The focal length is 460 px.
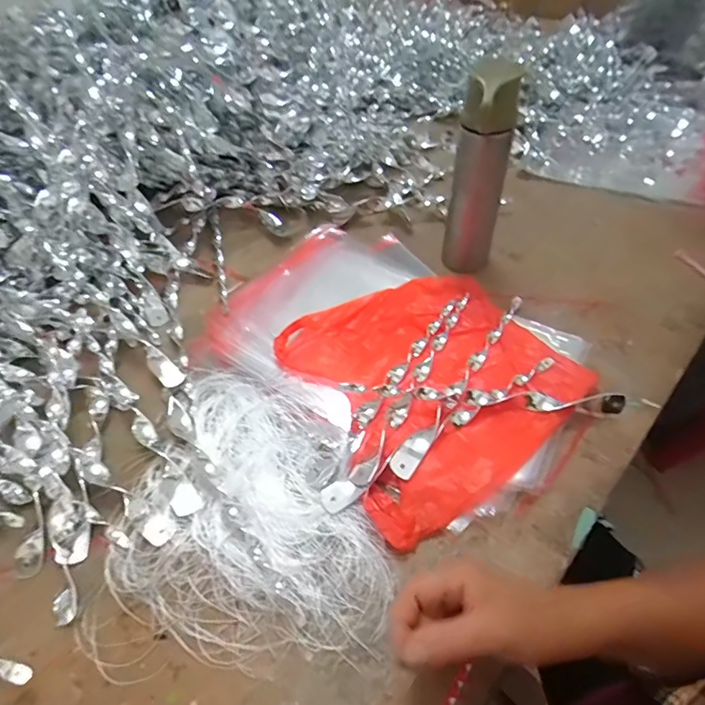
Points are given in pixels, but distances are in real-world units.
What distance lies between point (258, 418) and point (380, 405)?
0.133m

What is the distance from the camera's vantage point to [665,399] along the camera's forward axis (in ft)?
1.582

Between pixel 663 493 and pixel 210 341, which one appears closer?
pixel 210 341

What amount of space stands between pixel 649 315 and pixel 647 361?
0.085 m

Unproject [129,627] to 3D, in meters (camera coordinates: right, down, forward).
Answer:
(-0.184, 0.226, 0.378)

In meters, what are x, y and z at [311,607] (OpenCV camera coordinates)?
(-0.033, 0.208, 0.375)

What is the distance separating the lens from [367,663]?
350 mm

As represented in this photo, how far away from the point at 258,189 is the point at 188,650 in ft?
2.267

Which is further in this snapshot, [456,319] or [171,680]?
[456,319]

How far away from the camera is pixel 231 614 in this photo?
0.379 m

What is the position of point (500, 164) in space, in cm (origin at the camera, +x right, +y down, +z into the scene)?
(17.8, -22.7, 55.3)

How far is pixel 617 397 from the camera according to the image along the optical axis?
0.465 m

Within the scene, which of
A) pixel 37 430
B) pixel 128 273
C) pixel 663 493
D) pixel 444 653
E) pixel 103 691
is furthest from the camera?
pixel 663 493

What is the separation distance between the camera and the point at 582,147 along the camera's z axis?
0.857 metres

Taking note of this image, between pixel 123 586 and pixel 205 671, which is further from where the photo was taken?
pixel 123 586

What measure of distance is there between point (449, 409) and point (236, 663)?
29.3cm

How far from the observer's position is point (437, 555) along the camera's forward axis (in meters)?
0.402

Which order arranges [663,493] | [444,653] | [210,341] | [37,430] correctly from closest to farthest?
1. [444,653]
2. [37,430]
3. [210,341]
4. [663,493]

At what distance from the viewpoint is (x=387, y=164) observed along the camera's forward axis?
78.8 centimetres

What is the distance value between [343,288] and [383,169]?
0.263 m

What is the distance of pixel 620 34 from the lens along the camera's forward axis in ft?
3.443

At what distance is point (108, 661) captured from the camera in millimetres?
364

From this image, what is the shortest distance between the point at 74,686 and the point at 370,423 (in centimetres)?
32.4
